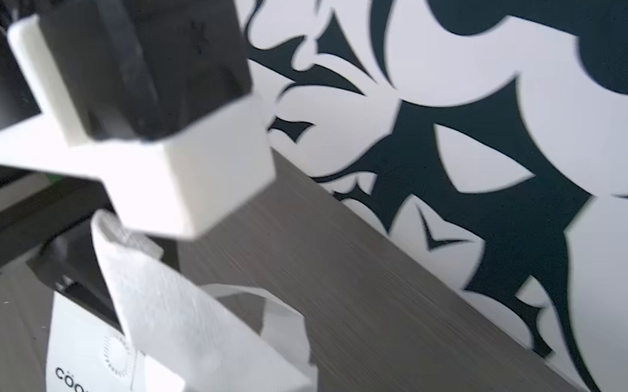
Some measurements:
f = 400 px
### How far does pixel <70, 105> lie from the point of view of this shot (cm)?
Around 8.3 cm.

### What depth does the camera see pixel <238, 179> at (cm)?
It's roughly 8.8 cm from the lens.

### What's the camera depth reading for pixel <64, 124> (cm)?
Around 8.3 cm.

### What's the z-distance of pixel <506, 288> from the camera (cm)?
Approximately 52.8 cm.

